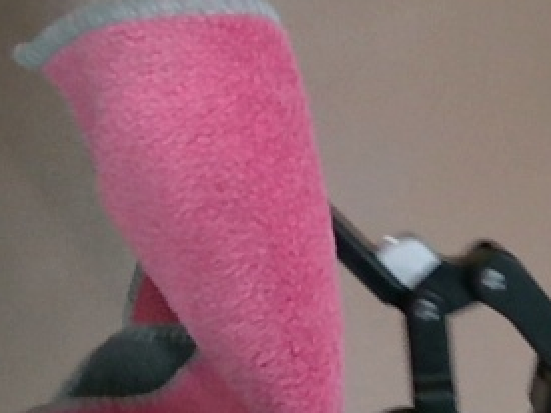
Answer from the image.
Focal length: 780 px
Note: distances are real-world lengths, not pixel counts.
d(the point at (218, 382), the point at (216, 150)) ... 0.057m
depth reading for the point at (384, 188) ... 0.573m
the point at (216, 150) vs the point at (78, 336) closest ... the point at (216, 150)
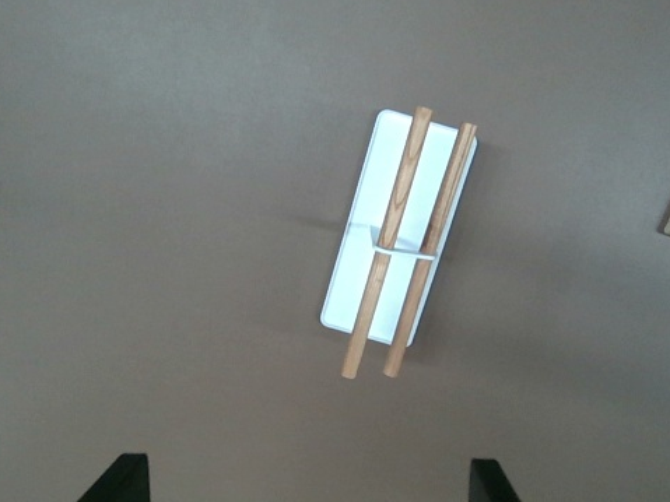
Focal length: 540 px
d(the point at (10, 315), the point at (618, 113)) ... 0.709m
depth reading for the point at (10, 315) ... 0.634m
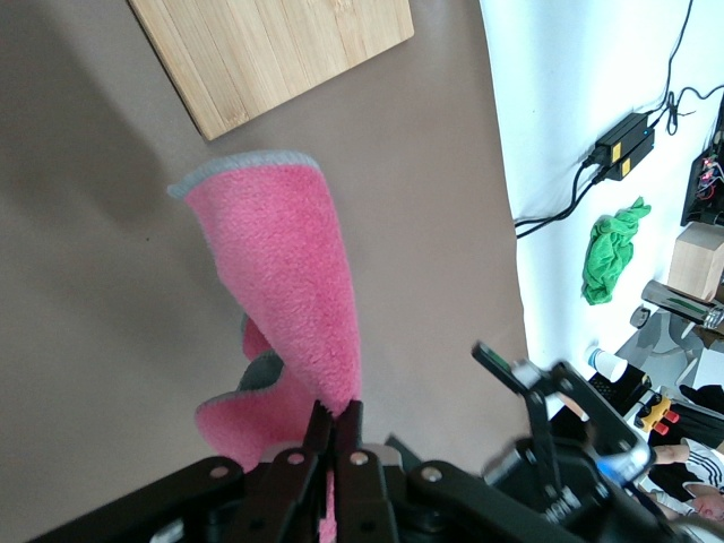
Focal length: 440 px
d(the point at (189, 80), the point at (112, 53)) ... 0.055m
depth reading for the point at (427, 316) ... 0.678m
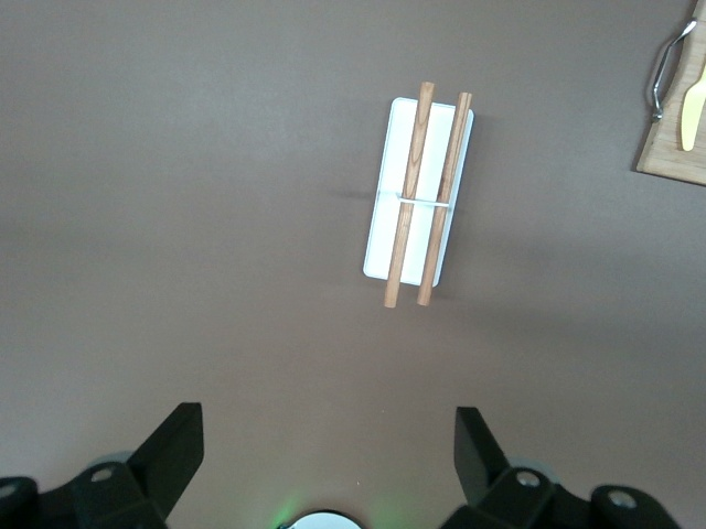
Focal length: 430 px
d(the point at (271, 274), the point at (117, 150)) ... 0.279m
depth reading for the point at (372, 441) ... 0.669m
